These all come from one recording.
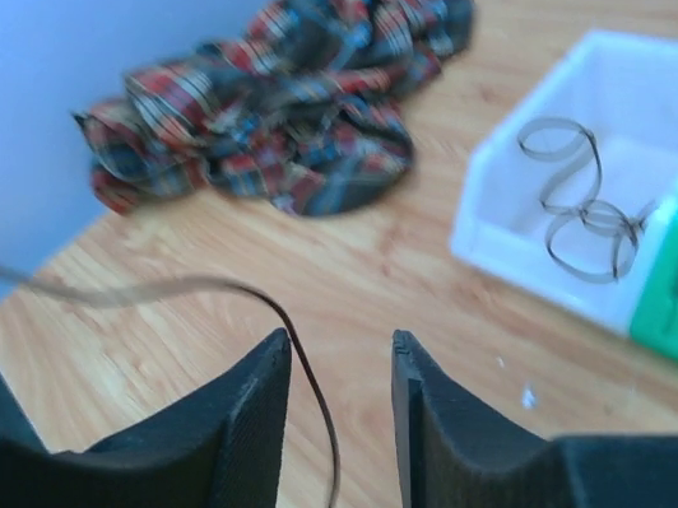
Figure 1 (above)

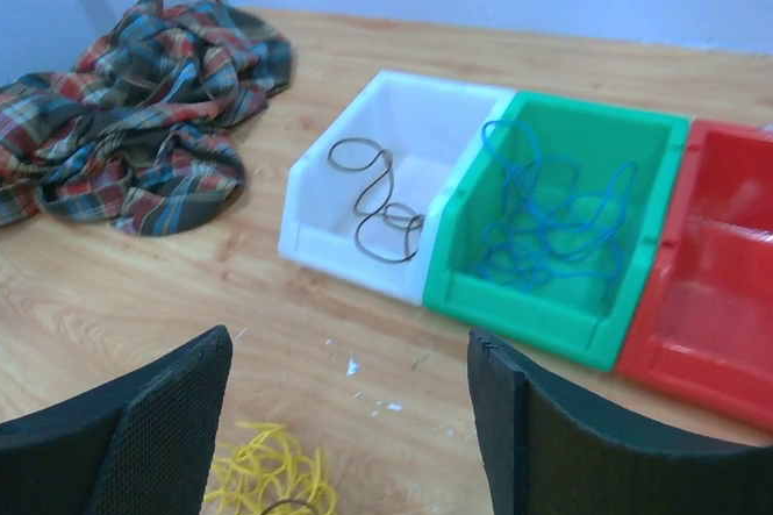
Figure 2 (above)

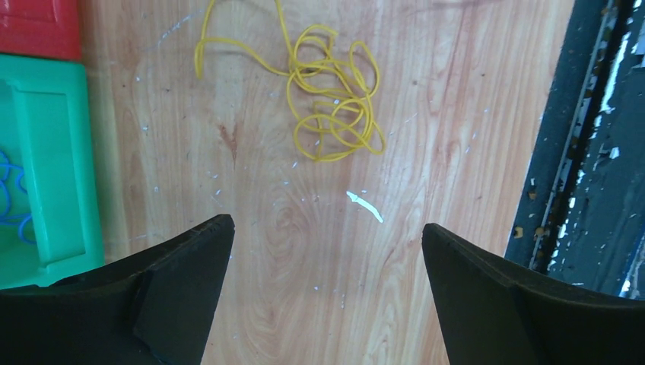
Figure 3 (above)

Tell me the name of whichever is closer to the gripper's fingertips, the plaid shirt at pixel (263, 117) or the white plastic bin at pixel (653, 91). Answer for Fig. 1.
white plastic bin

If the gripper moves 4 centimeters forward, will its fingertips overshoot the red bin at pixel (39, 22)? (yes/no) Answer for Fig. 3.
no

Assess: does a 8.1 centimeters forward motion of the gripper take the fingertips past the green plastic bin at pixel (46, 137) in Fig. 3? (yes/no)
yes

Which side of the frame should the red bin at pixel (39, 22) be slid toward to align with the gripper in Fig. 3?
right

